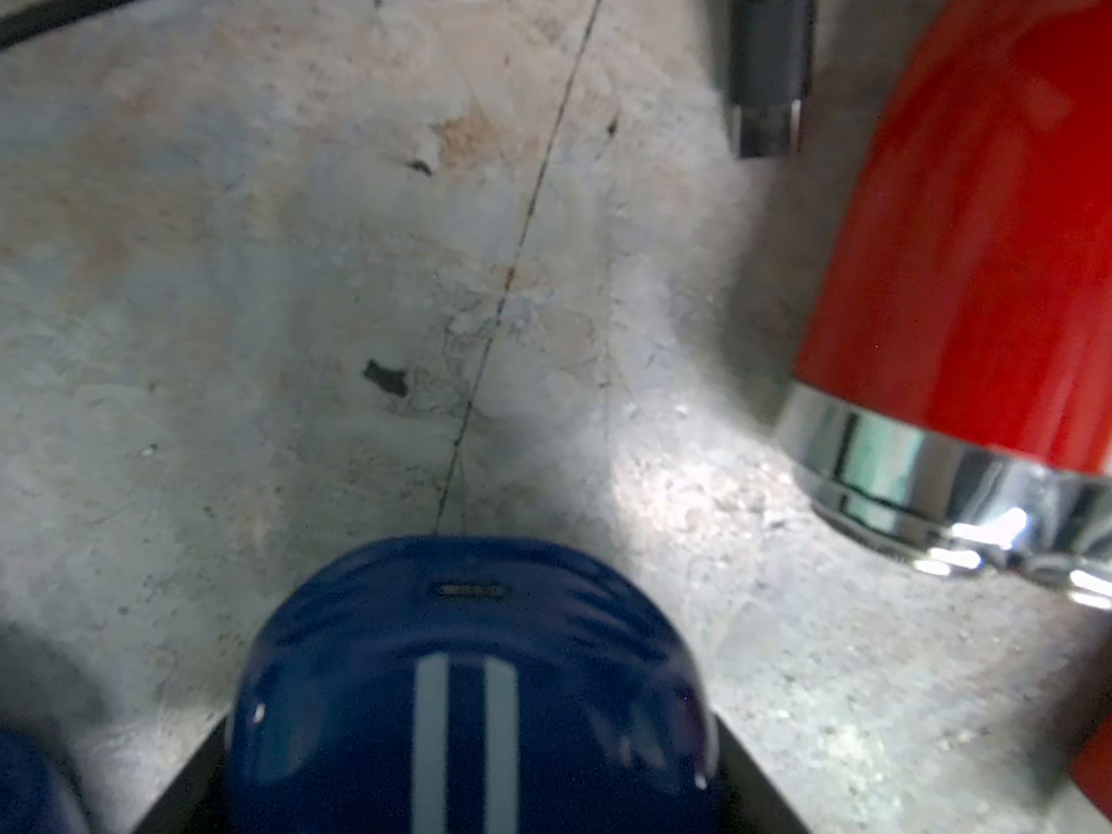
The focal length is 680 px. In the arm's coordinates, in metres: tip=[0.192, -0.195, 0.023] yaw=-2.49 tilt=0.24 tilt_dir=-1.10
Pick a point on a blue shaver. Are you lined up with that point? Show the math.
Blue shaver: at (466, 784)
Spot straight below the gripper: (465, 654)
Gap right in the picture ~ -0.001 m
Gap up in the picture ~ 0.018 m (as if seen from straight overhead; perspective puts the point's pixel below the landing spot)
Picture right, in the arm's axes = (cos(yaw), sin(yaw)) = (cos(-2.49), sin(-2.49)) = (-0.795, -0.606)
Picture up, in the arm's axes = (-sin(yaw), cos(yaw)) = (0.606, -0.795)
Move = gap right * picture right + gap up * picture up = -0.001 * (-0.795, -0.606) + 0.018 * (0.606, -0.795) = (0.012, -0.014) m
Goal = tip + move = (0.192, -0.195) + (0.012, -0.014) = (0.204, -0.209) m
Distance to move = sqrt(0.012**2 + (-0.014)**2) = 0.018 m
Lined up (within 0.02 m)? 0.018 < 0.02, so yes
